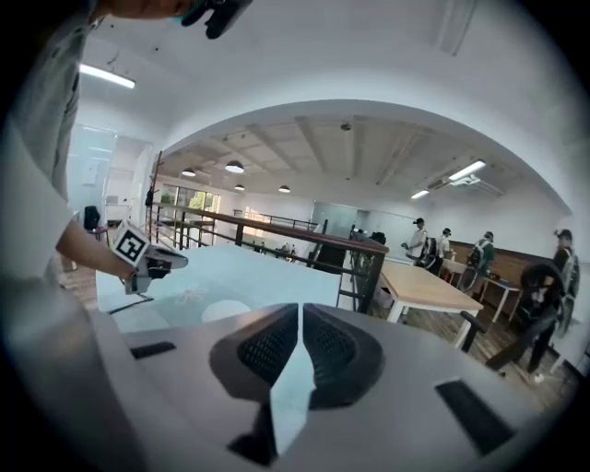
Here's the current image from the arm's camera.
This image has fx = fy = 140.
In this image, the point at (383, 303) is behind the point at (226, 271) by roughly one hundred eighteen centimetres.
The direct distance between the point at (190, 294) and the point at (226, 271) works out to twenty-six centimetres.
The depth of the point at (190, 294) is forty-two centimetres.
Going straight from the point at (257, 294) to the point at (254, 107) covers one hundred seventy-three centimetres.
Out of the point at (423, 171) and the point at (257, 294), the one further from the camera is the point at (423, 171).
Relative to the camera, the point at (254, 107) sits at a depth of one hundred thirteen centimetres.
